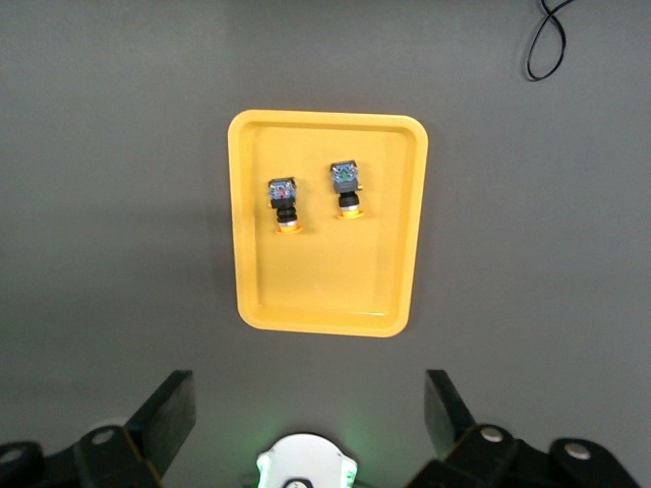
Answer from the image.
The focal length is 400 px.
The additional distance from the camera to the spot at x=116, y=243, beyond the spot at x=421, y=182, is nine centimetres.
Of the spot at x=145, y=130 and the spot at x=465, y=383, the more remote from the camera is the spot at x=465, y=383.
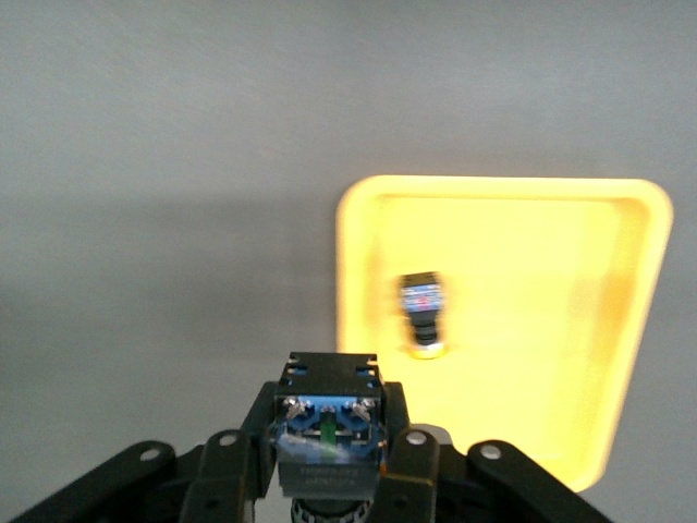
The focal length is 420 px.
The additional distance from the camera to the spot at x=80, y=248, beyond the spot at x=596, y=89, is seven centimetres.
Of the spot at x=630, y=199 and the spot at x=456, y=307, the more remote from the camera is the spot at x=456, y=307.
